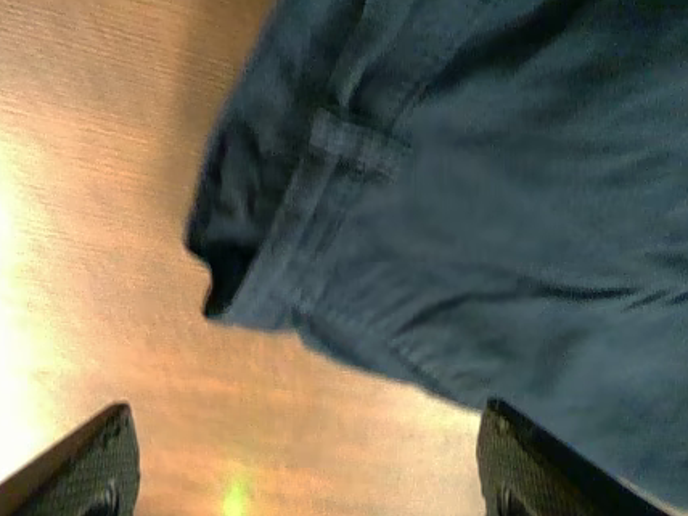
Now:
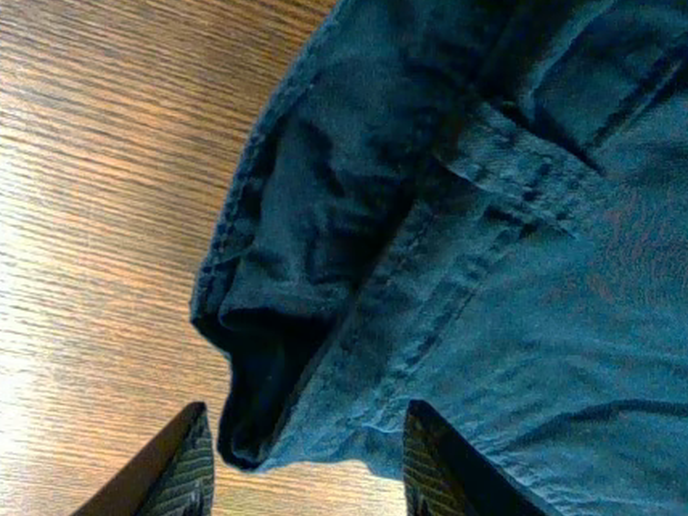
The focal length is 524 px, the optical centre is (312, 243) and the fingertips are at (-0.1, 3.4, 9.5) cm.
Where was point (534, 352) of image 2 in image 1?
[397, 260]
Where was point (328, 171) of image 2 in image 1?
[256, 152]
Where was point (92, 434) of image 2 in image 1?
[117, 354]
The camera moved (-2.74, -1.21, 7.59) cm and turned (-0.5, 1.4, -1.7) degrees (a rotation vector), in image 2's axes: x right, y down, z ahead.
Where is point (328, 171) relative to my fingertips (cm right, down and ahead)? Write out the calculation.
Match in image 1: (256, 152)
Lens distortion: small
Corrected for the turn = (256, 152) rotated by (0.5, -1.4, 1.7) degrees = (246, 145)
Shift in x = 246 - 328 = -82 px
Pixels from centre = 246 - 312 = -66 px
Depth = (focal length * move right - pixels from centre * move ahead) / shift = (524 * (-2.74) - (-66) * 7.59) / (-82) = (-1435.76 - (-500.94)) / (-82) = -934.82 / (-82) = 11.4 cm
Right of the camera = (x - centre x) * depth / focal length = (328 - 312) * 11.4 / 524 = 0.3 cm
Down from the camera = (y - centre y) * depth / focal length = (171 - 243) * 11.4 / 524 = -1.6 cm
From the fingertips = (right, down, depth) - fingertips = (0.3, -1.6, 11.4) - (-0.1, 3.4, 9.5) = (0.4, -5.0, 1.9) cm
If I closed now, would that point be between the fingertips? no
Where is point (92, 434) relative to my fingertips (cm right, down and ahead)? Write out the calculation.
Match in image 1: (117, 354)
Lens distortion: small
Corrected for the turn = (117, 354) rotated by (0.5, -1.4, 1.7) degrees = (99, 344)
Shift in y = 344 - 434 = -90 px
Pixels from centre = 344 - 243 = 101 px
Depth = (focal length * move down - pixels from centre * move ahead) / shift = (524 * (-1.21) - 101 * 7.59) / (-90) = (-634.04 - 766.59) / (-90) = -1400.63 / (-90) = 15.6 cm
Right of the camera = (x - centre x) * depth / focal length = (92 - 312) * 15.6 / 524 = -6.5 cm
Down from the camera = (y - centre y) * depth / focal length = (434 - 243) * 15.6 / 524 = 5.7 cm
From the fingertips = (right, down, depth) - fingertips = (-6.5, 5.7, 15.6) - (-0.1, 3.4, 9.5) = (-6.4, 2.3, 6.1) cm
If I closed now, would that point be between the fingertips? no
